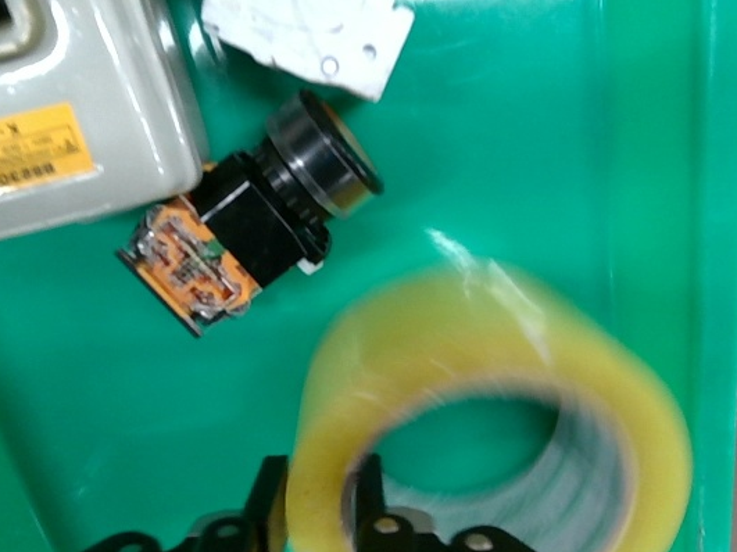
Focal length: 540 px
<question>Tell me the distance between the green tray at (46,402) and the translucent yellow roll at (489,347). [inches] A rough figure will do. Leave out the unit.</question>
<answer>6</answer>
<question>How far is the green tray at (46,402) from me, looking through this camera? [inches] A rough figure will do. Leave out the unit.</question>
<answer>7</answer>
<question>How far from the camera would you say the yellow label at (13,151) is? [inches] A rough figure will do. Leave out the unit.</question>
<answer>4</answer>
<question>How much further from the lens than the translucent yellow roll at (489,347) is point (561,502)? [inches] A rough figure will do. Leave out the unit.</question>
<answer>2</answer>
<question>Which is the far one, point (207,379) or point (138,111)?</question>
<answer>point (207,379)</answer>
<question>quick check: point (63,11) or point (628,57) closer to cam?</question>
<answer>point (63,11)</answer>
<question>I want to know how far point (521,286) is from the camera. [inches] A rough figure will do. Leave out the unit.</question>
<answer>7</answer>
